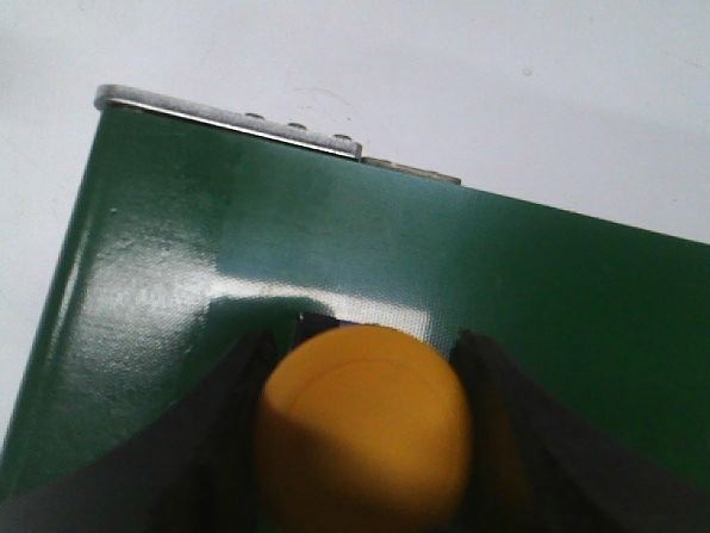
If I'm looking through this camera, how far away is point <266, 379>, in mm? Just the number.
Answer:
124
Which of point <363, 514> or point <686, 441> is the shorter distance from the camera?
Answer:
point <363, 514>
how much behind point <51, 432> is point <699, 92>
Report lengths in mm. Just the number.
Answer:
116
